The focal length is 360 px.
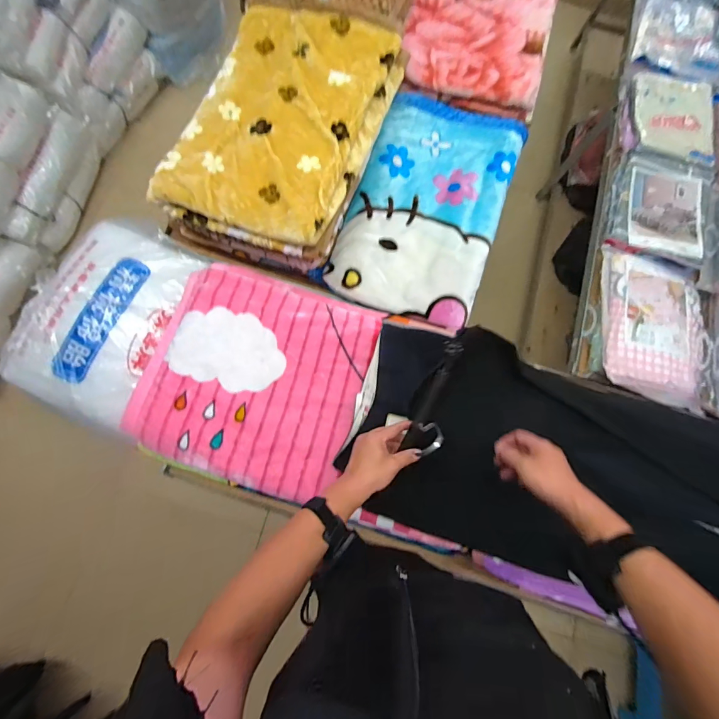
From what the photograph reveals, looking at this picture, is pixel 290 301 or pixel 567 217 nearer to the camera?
pixel 290 301

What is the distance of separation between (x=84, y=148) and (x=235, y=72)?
921 mm

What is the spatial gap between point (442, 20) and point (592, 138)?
0.739m

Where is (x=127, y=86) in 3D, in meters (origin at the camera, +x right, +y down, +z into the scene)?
(-1.002, -1.179, 1.466)

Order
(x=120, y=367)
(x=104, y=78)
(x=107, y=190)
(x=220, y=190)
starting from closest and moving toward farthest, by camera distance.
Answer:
(x=220, y=190), (x=120, y=367), (x=104, y=78), (x=107, y=190)

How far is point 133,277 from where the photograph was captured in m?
0.968

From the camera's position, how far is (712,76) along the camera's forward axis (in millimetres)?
1184

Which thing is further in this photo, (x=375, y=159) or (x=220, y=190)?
(x=375, y=159)

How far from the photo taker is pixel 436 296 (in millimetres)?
994

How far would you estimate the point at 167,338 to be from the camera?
89.1cm

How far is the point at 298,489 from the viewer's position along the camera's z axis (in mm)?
856

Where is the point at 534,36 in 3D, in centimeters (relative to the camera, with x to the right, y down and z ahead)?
(52.2, -97.4, 107.6)

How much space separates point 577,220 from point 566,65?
3.172ft

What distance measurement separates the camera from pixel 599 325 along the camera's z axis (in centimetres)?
105.3

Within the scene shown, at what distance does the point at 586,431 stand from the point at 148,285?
115.7 centimetres

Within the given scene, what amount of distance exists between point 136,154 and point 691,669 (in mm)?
2239

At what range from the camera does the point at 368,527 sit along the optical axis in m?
0.864

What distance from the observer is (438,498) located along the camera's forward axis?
87.8 cm

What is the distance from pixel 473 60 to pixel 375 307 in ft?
2.642

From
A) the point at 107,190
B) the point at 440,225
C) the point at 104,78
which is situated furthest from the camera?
the point at 107,190

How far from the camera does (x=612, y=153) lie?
46.08 inches

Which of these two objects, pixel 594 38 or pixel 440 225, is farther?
pixel 594 38

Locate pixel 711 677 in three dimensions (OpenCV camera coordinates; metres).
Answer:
(0.297, 0.268, 0.339)
